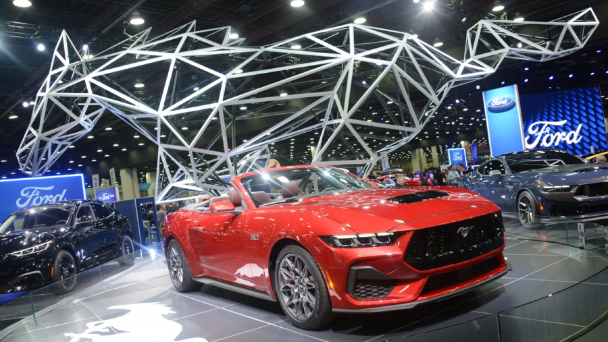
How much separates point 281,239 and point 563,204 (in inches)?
209

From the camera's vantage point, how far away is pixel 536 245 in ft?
19.0

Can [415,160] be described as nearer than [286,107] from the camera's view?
No

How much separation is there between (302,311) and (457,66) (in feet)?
35.1

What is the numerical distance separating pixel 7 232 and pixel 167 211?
9.50 metres

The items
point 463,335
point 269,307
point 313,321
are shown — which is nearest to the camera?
point 463,335

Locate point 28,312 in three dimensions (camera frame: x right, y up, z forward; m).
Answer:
(-3.38, -1.74, 5.37)

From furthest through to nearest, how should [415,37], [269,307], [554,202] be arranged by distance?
1. [415,37]
2. [554,202]
3. [269,307]

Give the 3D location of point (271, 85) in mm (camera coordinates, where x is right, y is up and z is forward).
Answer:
(-702, 1876, 9570)

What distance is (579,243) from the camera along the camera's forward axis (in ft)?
17.5

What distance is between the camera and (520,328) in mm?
2318

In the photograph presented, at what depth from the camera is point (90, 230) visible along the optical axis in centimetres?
855

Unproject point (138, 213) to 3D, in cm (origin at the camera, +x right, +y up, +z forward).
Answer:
(-474, -122, 1256)

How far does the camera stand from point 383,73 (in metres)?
9.63

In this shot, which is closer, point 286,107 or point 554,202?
point 554,202

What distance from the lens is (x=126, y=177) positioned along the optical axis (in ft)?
109

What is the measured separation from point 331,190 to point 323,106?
949cm

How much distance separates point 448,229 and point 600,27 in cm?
1447

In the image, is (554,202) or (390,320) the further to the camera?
(554,202)

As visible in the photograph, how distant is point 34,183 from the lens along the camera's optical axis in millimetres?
12102

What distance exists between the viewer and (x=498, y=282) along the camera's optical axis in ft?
13.4

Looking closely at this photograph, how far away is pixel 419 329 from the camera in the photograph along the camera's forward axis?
312cm

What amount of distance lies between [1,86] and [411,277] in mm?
17182
